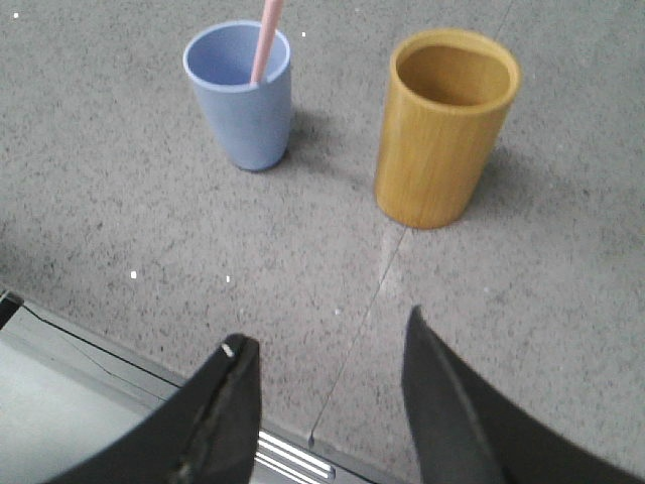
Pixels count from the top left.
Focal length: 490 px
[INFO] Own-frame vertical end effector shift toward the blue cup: up
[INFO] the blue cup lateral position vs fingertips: left by 2.3 inches
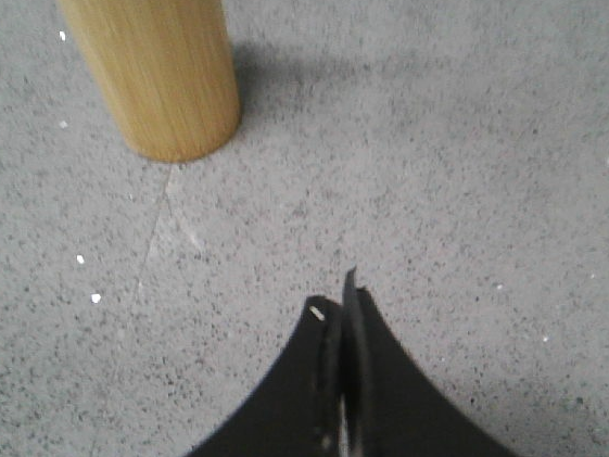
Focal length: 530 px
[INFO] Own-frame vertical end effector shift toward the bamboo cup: up
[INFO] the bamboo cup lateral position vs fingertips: left by 3.6 inches
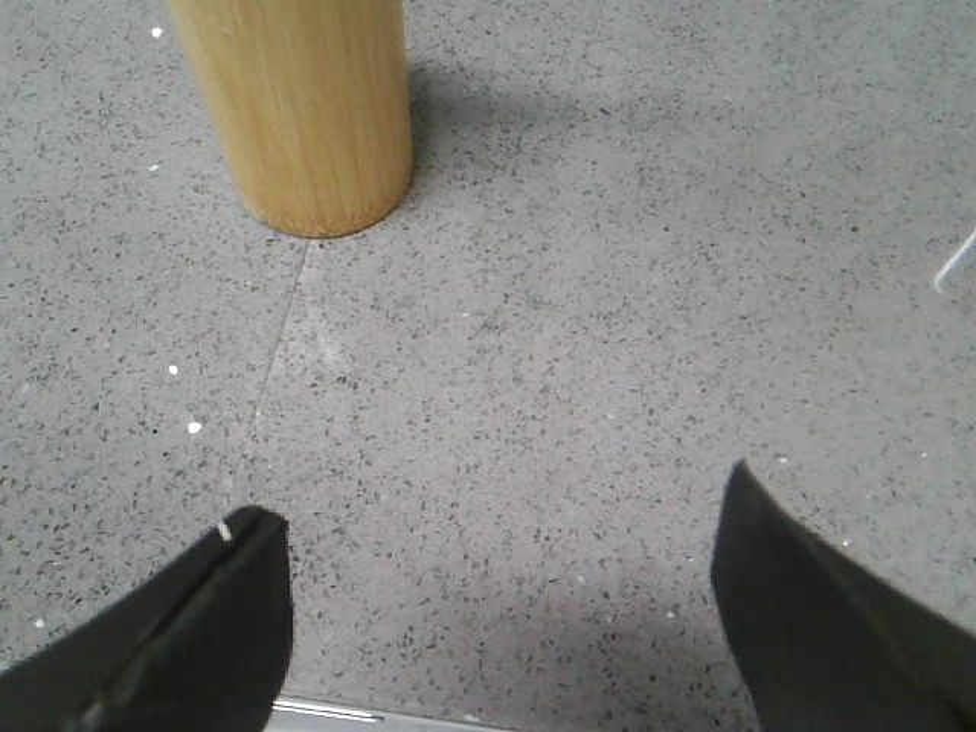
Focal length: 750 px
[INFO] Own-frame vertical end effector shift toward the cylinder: up
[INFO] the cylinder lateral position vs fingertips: left by 2.6 inches
